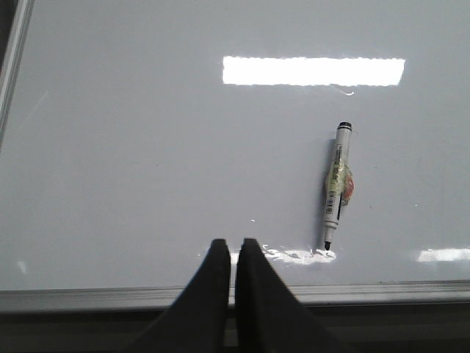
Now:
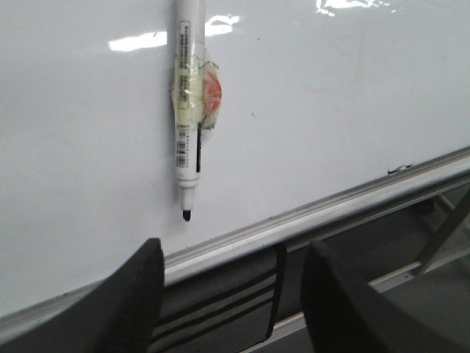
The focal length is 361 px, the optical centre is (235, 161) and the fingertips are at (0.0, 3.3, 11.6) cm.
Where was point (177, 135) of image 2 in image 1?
[328, 197]
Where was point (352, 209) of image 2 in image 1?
[446, 295]
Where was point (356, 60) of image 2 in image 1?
[440, 191]
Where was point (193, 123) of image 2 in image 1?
[338, 191]
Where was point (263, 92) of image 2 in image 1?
[378, 196]
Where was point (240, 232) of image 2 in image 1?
[358, 285]
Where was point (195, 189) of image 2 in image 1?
[335, 231]
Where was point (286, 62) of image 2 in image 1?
[392, 182]
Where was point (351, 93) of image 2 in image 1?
[437, 210]
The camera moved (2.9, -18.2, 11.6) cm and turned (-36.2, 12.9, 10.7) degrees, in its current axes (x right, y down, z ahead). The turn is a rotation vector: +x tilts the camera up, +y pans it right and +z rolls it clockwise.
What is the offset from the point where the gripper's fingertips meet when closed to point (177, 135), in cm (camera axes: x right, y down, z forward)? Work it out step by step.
Same point in image 1: (328, 197)
Lens distortion: small
Corrected for the turn = (328, 197) rotated by (36.2, -12.9, -10.7) degrees = (232, -62)
Shift in y = -62 - 135 = -197 px
Pixels from centre = -62 - 161 = -223 px
Depth = (focal length * move down - pixels from centre * move ahead) / shift = (361 * (-18.2) - (-223) * 11.6) / (-197) = (-6570.2 - (-2586.8)) / (-197) = -3983.4 / (-197) = 20.2 cm
Right of the camera = (x - centre x) * depth / focal length = (177 - 235) * 20.2 / 361 = -3.2 cm
Down from the camera = (y - centre y) * depth / focal length = (135 - 161) * 20.2 / 361 = -1.5 cm
From the fingertips = (right, down, depth) - fingertips = (-3.2, -1.5, 20.2) - (0.0, 3.3, 11.6) = (-3.2, -4.8, 8.6) cm
Is that point where the fingertips would close? no
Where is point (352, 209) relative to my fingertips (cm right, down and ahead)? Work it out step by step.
Same point in image 1: (446, 295)
Lens distortion: small
Corrected for the turn = (446, 295) rotated by (36.2, -12.9, -10.7) degrees = (345, 26)
Shift in y = 26 - 209 = -183 px
Pixels from centre = 26 - 161 = -135 px
Depth = (focal length * move down - pixels from centre * move ahead) / shift = (361 * (-18.2) - (-135) * 11.6) / (-183) = (-6570.2 - (-1566)) / (-183) = -5004.2 / (-183) = 27.3 cm
Right of the camera = (x - centre x) * depth / focal length = (352 - 235) * 27.3 / 361 = 8.8 cm
Down from the camera = (y - centre y) * depth / focal length = (209 - 161) * 27.3 / 361 = 3.6 cm
From the fingertips = (right, down, depth) - fingertips = (8.8, 3.6, 27.3) - (0.0, 3.3, 11.6) = (8.8, 0.3, 15.7) cm
Is that point where the fingertips would close? no
